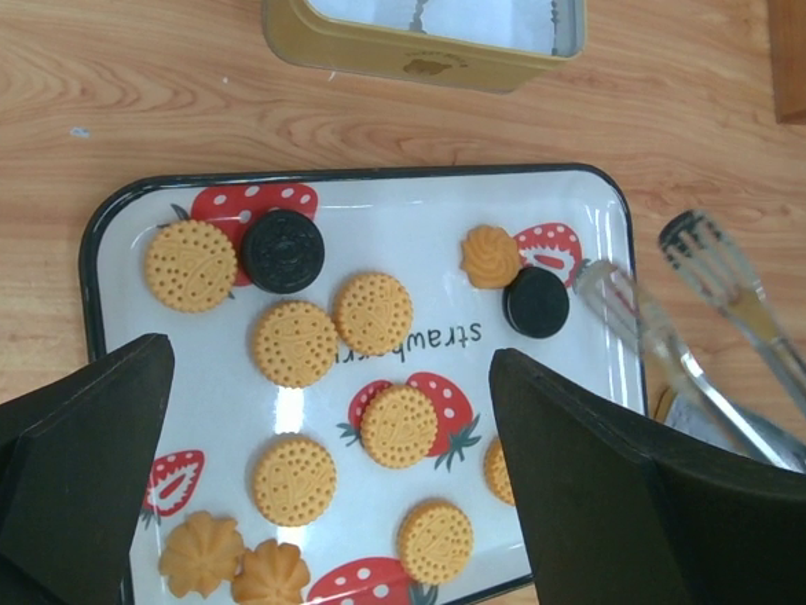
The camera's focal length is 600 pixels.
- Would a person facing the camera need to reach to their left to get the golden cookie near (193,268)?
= no
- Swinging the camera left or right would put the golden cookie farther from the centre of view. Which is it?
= right
